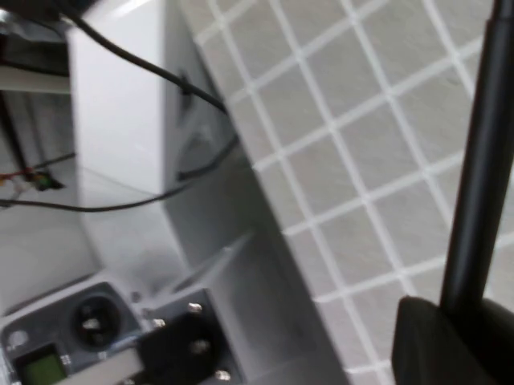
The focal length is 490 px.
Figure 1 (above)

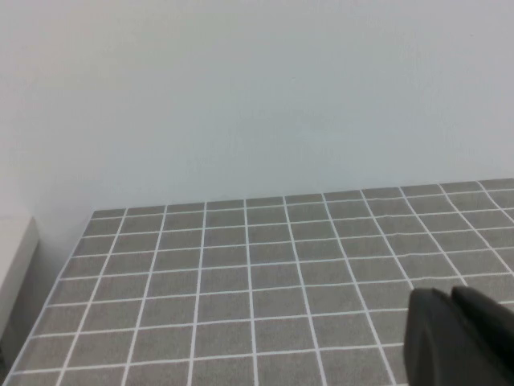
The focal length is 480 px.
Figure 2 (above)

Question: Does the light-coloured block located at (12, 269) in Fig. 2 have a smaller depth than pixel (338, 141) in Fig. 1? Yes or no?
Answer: No

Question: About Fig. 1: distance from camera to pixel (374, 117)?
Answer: 334 millimeters

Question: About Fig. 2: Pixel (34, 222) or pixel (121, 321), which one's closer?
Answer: Pixel (121, 321)

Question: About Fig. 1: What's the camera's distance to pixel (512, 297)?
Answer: 302 millimeters

